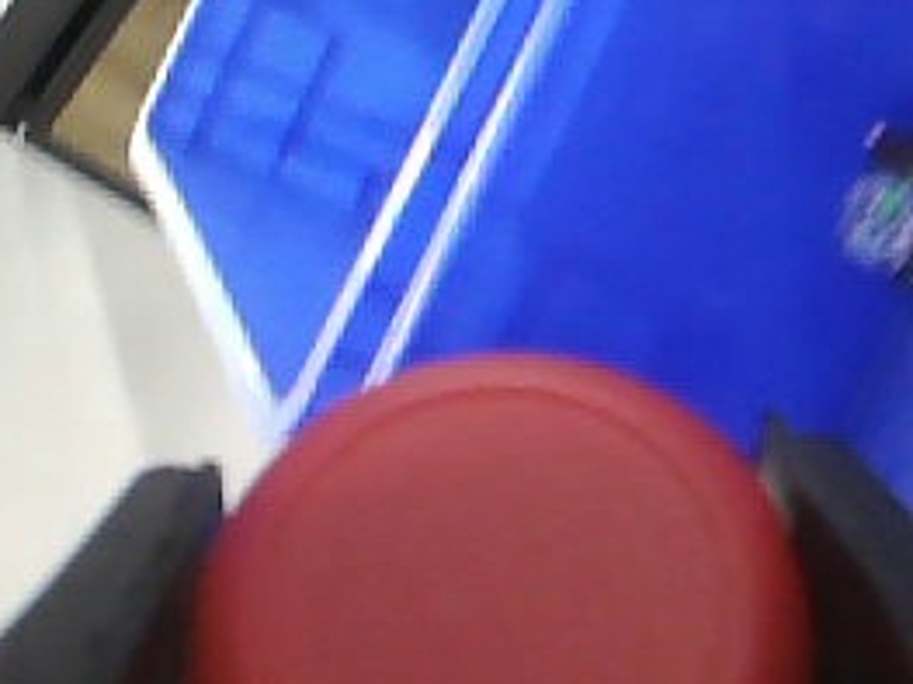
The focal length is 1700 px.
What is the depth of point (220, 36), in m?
0.97
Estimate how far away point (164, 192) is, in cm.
86.7
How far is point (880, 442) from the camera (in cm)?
55.3
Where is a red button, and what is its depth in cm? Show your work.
Pixel: (505, 626)
Endpoints: (192, 666), (810, 666)
Span in pixels = 810 - 192 = 618 px
True span ≈ 3.6 cm
Distance = focal length * true span / span in pixels = 1700 * 3.6 / 618 = 9.9 cm
